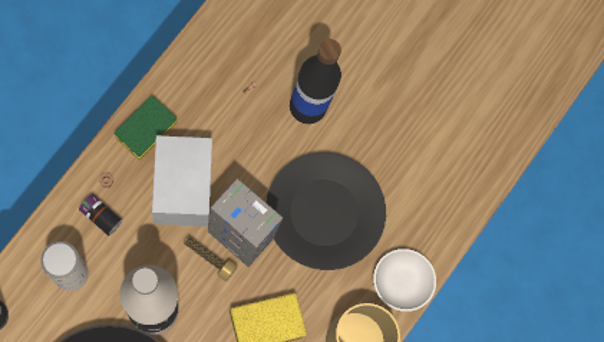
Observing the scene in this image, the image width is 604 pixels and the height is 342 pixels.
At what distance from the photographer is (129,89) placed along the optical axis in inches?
89.70

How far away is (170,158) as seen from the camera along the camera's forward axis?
138.0 cm

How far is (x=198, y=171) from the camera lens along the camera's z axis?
1.38 m

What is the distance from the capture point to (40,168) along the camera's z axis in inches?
86.69

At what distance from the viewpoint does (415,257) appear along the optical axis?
1.45m

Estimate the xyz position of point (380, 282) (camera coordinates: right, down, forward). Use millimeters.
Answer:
(118, 168, 1447)

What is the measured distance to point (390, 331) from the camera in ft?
4.51

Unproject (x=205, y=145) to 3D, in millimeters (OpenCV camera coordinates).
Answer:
(-141, -37, 1391)

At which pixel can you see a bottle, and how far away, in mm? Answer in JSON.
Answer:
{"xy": [149, 299], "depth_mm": 1169}

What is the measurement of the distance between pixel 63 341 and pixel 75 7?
1198 millimetres

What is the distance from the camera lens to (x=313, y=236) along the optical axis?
1.46 metres

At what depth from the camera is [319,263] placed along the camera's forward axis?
1435mm
